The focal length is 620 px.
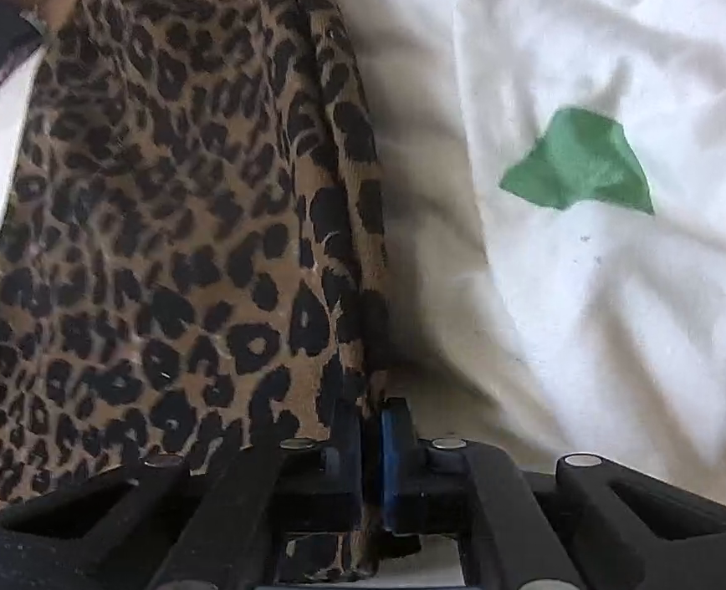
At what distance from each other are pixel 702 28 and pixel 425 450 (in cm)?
16.2

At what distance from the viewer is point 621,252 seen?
0.151 meters

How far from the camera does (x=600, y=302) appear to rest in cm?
14.9

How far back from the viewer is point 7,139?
0.498 m

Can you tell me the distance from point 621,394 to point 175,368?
6.70 inches

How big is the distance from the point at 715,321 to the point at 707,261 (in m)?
0.016

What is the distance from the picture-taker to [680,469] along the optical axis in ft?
0.416

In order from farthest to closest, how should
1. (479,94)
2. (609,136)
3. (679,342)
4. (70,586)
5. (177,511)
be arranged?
(479,94) → (609,136) → (679,342) → (177,511) → (70,586)

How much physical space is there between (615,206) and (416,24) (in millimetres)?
131

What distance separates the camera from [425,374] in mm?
184

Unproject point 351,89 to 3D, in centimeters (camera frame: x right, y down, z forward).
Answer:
(-0.4, -7.4, 21.6)

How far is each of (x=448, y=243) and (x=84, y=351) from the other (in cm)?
18.5

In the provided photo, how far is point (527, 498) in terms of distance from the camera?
8.0cm

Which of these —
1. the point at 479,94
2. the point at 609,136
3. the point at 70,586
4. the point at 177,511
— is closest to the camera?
the point at 70,586

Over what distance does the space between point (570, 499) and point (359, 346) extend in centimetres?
8.8

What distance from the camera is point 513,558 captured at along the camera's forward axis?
0.065 m

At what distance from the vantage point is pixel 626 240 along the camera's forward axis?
0.500 ft

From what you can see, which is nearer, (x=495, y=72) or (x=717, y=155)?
(x=717, y=155)

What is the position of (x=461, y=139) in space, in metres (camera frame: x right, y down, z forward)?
(0.035, -0.055, 0.212)

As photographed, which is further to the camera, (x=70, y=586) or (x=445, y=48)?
(x=445, y=48)

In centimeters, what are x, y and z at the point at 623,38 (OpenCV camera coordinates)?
(8.7, -8.5, 18.2)

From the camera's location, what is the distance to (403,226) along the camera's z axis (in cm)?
21.0

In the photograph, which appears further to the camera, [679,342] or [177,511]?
[679,342]
